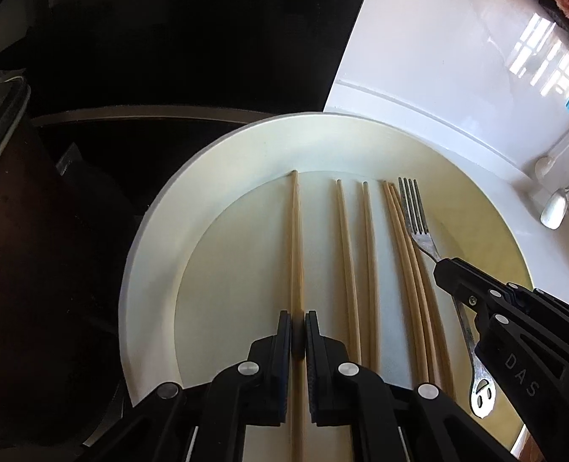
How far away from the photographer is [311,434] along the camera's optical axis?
115 millimetres

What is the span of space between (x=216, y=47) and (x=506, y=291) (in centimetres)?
31.0

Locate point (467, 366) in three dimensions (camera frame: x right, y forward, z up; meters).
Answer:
(0.148, 0.150, -0.107)

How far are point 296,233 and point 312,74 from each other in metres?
0.173

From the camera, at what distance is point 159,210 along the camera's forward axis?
0.384 ft

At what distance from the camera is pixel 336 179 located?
0.218 metres

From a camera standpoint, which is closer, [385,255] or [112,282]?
[112,282]

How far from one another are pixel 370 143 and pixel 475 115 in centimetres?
27.1

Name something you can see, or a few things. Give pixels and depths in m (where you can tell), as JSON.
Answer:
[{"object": "black cooktop", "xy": [171, 56], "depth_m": 0.214}, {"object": "fork", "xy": [417, 221], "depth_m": 0.176}, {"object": "white ladle", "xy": [554, 208]}, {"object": "wide cream plate", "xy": [145, 267], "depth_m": 0.109}]

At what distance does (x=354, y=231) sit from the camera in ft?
0.640

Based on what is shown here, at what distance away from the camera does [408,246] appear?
19.3 cm

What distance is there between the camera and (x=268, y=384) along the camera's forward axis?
0.070m

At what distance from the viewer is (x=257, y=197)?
0.640ft

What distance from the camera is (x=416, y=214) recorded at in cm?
17.9

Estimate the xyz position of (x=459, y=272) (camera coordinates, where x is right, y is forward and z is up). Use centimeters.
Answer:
(10.0, 12.2, -2.2)

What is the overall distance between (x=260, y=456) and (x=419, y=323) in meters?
0.140

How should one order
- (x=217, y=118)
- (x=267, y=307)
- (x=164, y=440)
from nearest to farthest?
(x=164, y=440), (x=267, y=307), (x=217, y=118)

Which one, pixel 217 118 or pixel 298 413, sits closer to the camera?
pixel 298 413
